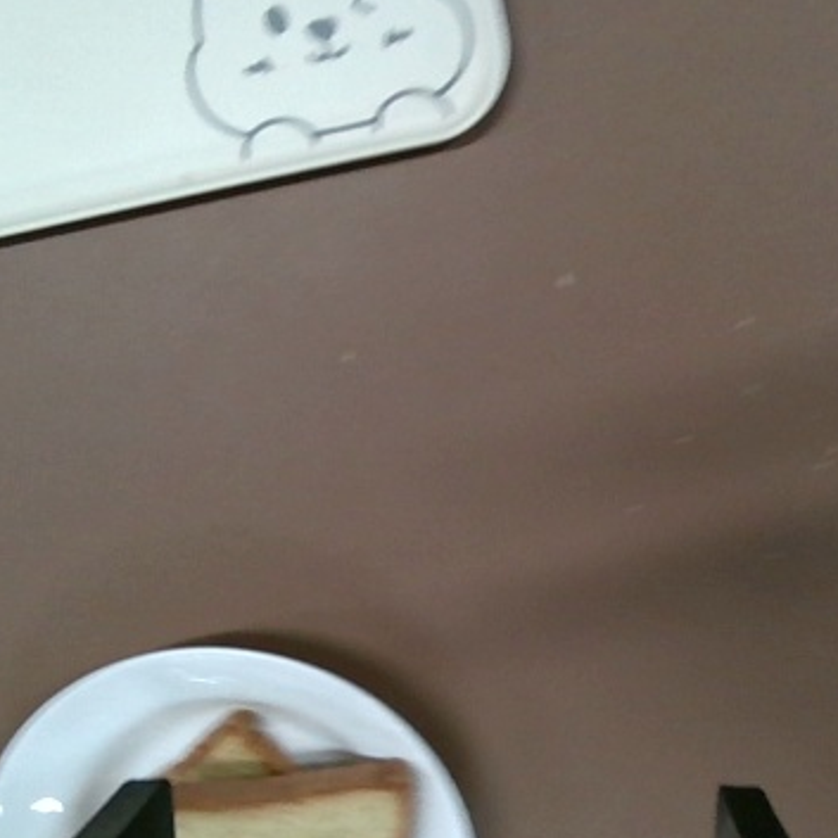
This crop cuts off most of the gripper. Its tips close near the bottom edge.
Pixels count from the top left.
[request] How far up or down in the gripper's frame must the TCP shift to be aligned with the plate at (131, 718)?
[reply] Go 8.0 centimeters down.
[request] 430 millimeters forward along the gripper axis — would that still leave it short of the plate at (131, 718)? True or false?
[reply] false
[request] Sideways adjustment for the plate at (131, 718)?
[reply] Estimate: 16.1 centimeters to the left.
